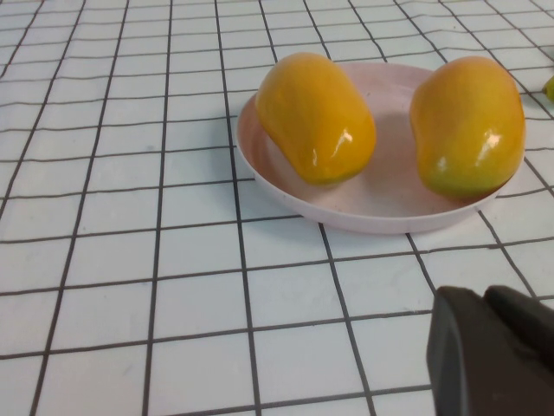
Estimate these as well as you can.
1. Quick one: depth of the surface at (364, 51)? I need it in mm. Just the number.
475
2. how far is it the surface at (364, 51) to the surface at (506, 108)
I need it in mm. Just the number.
205
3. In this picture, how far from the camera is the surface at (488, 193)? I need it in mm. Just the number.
303
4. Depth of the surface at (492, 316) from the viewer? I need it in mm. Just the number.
95
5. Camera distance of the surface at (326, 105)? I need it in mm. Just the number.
306
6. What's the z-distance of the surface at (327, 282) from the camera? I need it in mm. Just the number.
278
